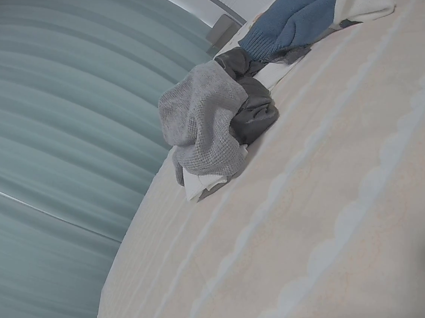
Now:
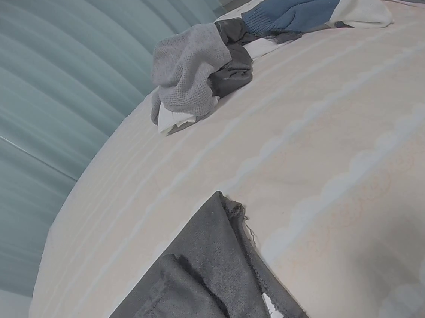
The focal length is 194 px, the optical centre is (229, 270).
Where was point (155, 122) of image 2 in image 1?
[182, 185]
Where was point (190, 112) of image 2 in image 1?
[219, 173]
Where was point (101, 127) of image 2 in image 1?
[134, 187]
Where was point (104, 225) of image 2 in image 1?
[150, 310]
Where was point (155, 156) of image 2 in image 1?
[190, 229]
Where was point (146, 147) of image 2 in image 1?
[179, 215]
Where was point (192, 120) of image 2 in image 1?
[223, 180]
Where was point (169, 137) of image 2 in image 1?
[201, 204]
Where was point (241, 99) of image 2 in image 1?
[276, 144]
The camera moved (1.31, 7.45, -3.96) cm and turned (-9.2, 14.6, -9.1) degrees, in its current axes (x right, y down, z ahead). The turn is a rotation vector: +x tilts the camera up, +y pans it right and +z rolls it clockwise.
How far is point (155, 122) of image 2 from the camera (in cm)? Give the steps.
Same point in image 1: (182, 185)
Lens distortion: too large to triangulate
Depth: about 34.8 cm
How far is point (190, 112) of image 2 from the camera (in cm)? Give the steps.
Same point in image 1: (219, 173)
Lens distortion: too large to triangulate
Depth: about 23.3 cm
